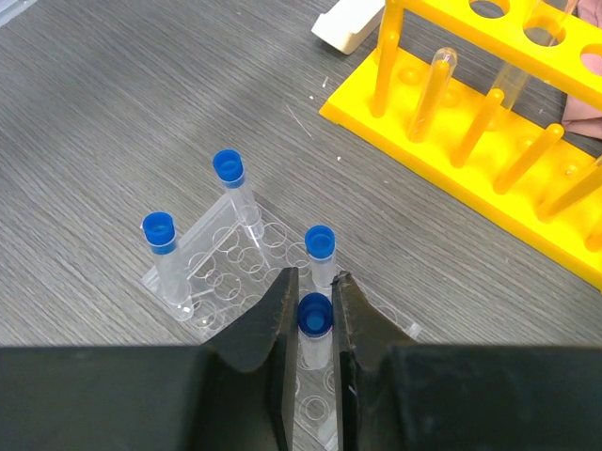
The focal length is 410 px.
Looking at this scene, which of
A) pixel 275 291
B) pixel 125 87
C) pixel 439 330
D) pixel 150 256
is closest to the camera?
pixel 275 291

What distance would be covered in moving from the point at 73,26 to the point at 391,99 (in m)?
0.265

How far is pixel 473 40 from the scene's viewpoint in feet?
0.694

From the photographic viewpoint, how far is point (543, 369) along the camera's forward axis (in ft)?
0.104

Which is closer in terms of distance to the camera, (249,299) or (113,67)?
(249,299)

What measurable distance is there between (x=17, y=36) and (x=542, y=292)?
17.10 inches

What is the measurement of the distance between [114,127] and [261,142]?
108mm

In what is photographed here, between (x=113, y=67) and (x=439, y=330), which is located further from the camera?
(x=113, y=67)

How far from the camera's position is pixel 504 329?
0.235 metres

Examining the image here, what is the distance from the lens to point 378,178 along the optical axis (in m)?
0.276

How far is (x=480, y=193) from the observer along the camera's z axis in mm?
253

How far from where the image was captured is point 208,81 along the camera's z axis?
313mm

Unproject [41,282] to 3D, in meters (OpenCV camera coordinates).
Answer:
(-0.161, 0.036, 0.260)

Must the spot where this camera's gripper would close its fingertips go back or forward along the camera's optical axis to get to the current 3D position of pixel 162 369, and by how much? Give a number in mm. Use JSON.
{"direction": "back", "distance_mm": 115}

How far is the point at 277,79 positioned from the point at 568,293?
0.815 feet

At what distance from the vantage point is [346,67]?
0.312 metres

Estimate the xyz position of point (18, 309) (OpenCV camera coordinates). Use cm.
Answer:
(-17.2, 5.1, 25.4)

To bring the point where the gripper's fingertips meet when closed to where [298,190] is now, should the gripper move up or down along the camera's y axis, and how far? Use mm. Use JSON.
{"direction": "up", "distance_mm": 44}

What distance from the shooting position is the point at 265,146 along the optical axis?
29.0 centimetres

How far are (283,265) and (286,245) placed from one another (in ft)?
0.043

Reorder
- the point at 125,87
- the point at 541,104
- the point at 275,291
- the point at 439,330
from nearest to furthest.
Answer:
the point at 275,291 → the point at 439,330 → the point at 541,104 → the point at 125,87

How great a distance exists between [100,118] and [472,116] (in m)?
0.266

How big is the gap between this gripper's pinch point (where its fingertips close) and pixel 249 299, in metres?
0.108

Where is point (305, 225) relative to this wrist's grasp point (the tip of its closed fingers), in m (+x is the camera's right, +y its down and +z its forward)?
(-0.002, -0.020, 0.117)

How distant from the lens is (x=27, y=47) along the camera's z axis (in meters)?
0.333

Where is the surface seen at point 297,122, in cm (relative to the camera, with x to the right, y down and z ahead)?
(-0.2, -7.4, 29.6)

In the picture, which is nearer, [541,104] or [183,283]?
[183,283]
